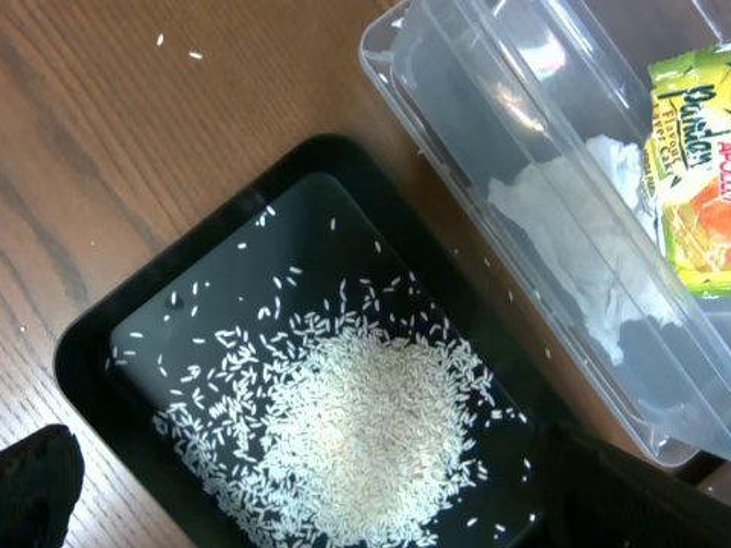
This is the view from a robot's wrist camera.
1. left/right distance from the fingertips to the snack wrapper at (710, 152)
21.3 centimeters to the right
2. Up or down from the gripper's aim in the wrist cam: how far to the snack wrapper at (710, 152)?
1.8 centimeters up
3. How far should the end effector advance along its axis to be level with the snack wrapper at (710, 152)?
18.7 centimeters
